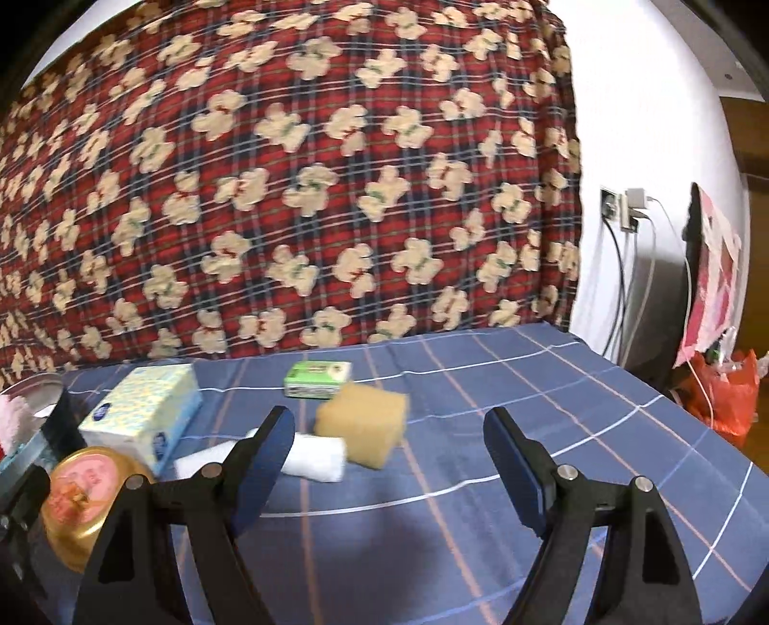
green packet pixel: (316,379)
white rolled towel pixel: (319,456)
